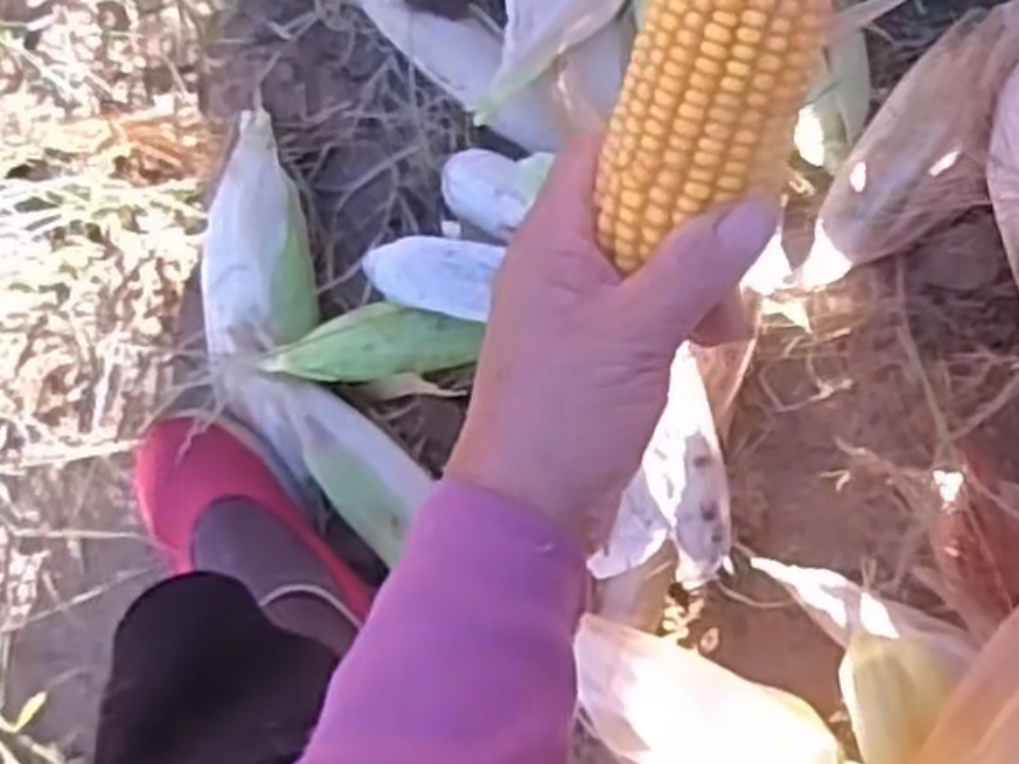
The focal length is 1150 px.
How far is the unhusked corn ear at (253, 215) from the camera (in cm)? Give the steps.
Edges: (245, 111), (271, 349)
True size ≈ 16.1 cm
Size in pixels = √((271 − 245)² + (349 − 111)²) = 239 px
Distance = focal length × true size / size in pixels = 1150 × 16.1 / 239 = 77.5 cm
